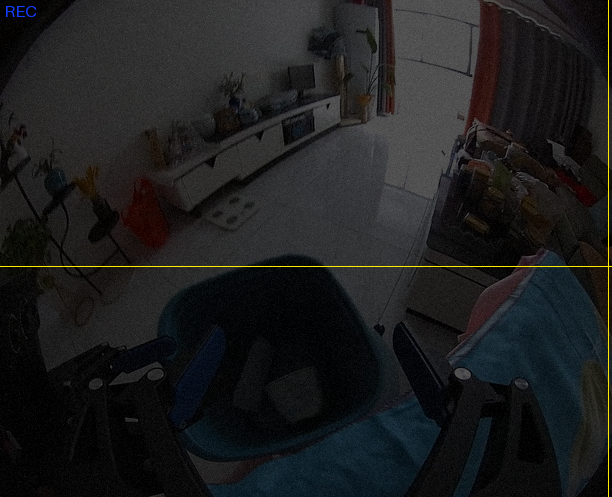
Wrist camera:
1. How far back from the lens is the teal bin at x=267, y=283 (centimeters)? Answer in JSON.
{"answer_cm": 26.9}
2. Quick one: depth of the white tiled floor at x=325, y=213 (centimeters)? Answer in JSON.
{"answer_cm": 136.9}
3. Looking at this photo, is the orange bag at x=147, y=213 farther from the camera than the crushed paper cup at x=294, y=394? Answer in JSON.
{"answer": true}
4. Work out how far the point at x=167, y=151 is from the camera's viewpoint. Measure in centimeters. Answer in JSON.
{"answer_cm": 117.1}
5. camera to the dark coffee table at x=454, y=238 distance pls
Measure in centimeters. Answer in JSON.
{"answer_cm": 63.5}
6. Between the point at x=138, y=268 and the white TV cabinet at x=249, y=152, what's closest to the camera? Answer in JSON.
{"answer": "point at x=138, y=268"}
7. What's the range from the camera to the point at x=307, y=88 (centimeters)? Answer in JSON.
{"answer_cm": 200.7}
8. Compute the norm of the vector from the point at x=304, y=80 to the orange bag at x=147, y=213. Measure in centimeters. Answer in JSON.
{"answer_cm": 204.0}
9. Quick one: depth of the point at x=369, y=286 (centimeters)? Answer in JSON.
{"answer_cm": 102.8}
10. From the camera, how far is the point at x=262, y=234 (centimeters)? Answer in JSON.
{"answer_cm": 126.5}
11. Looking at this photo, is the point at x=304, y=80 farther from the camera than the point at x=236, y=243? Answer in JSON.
{"answer": true}
